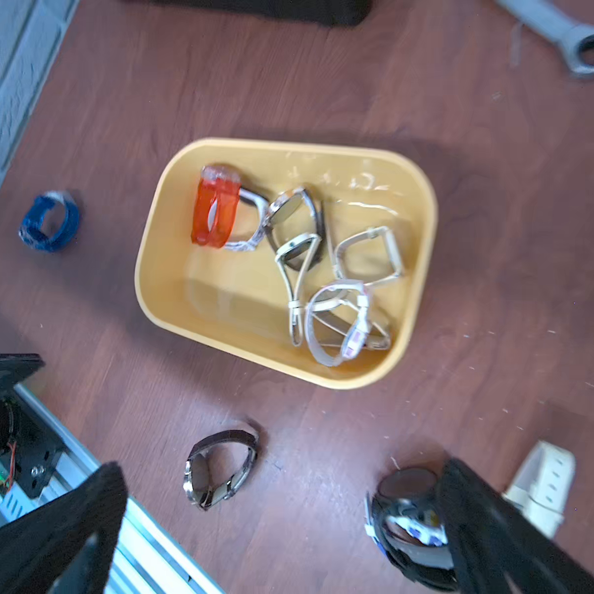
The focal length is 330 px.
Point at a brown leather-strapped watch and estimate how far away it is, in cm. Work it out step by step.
Pixel: (202, 493)
Opposite edges: (197, 504), (237, 430)
Size in the image = sqrt((237 - 197)^2 + (504 - 430)^2) = 84 px
Actual size ≈ 7.1 cm
Depth = focal length * actual size / size in the image = 330 * 7.1 / 84 = 27.9 cm
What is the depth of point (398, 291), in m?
0.281
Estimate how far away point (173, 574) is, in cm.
32.1
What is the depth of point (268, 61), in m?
0.362
